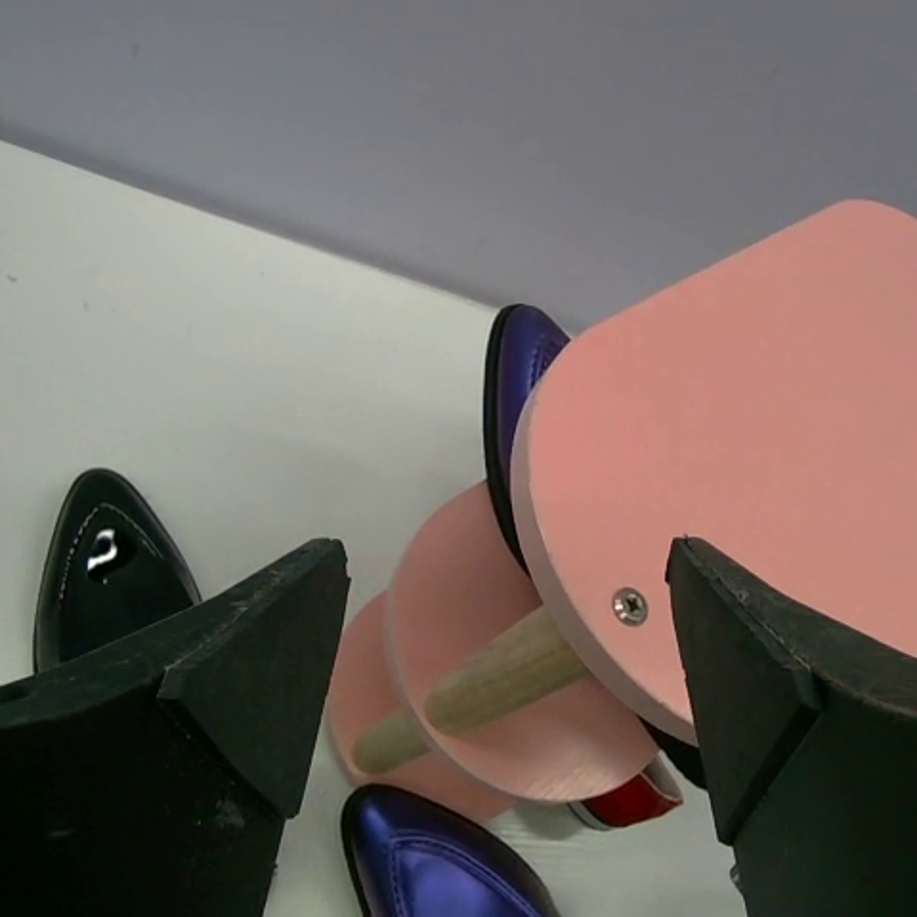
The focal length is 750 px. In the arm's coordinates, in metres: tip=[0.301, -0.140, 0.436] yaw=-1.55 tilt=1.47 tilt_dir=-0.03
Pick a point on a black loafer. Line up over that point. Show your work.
Black loafer: at (117, 577)
Spot straight below the gripper: (238, 820)
Gap right in the picture ~ -0.102 m
Gap up in the picture ~ 0.124 m
Picture right, in the arm's axes = (cos(yaw), sin(yaw)) = (cos(-1.55), sin(-1.55)) = (0.021, -1.000)
Picture up, in the arm's axes = (-sin(yaw), cos(yaw)) = (1.000, 0.021)
Move = gap right * picture right + gap up * picture up = -0.102 * (0.021, -1.000) + 0.124 * (1.000, 0.021) = (0.122, 0.105) m
New position = tip + move = (0.301, -0.140) + (0.122, 0.105) = (0.423, -0.035) m
Distance to move = sqrt(0.122**2 + 0.105**2) = 0.161 m
Lined up before moving (within 0.02 m)? 0.161 >= 0.02, so no
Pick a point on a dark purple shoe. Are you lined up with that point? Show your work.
Dark purple shoe: at (423, 860)
Spot straight below the gripper: (238, 820)
Gap right in the picture ~ 0.101 m
Gap up in the picture ~ -0.024 m
Picture right, in the arm's axes = (cos(yaw), sin(yaw)) = (cos(-1.55), sin(-1.55)) = (0.021, -1.000)
Picture up, in the arm's axes = (-sin(yaw), cos(yaw)) = (1.000, 0.021)
Move = gap right * picture right + gap up * picture up = 0.101 * (0.021, -1.000) + (-0.024) * (1.000, 0.021) = (-0.022, -0.102) m
New position = tip + move = (0.301, -0.140) + (-0.022, -0.102) = (0.279, -0.242) m
Distance to move = sqrt((-0.022)**2 + (-0.102)**2) = 0.104 m
Lined up (within 0.02 m)? 0.104 >= 0.02, so no
